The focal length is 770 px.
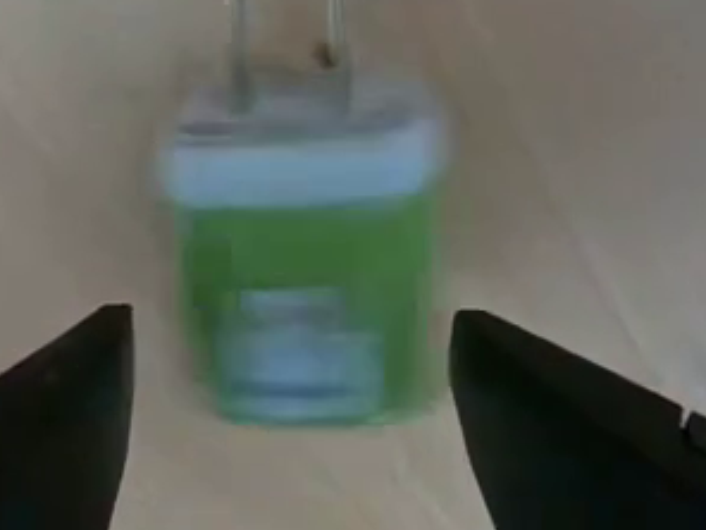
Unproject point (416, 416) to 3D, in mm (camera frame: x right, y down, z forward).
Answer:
(10, 26, 138)

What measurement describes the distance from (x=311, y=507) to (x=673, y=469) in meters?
0.088

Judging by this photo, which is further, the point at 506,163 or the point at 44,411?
the point at 506,163

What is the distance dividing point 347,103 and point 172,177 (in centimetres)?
2.6

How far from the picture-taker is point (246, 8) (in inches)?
4.26

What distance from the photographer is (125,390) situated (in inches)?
3.80

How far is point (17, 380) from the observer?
7.6 centimetres

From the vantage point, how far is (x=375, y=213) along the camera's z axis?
9.9 cm

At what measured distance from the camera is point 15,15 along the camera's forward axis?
10.7 centimetres

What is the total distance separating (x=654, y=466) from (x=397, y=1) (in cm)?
6.8

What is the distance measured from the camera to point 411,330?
0.368 feet

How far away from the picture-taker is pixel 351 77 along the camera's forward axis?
0.369 feet

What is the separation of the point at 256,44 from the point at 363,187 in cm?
3.0

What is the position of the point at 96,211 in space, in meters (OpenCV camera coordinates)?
(-0.042, -0.009, 0.121)

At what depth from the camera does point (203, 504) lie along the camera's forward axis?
0.147 m

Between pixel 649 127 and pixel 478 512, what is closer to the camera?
pixel 649 127

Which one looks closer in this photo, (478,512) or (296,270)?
(296,270)
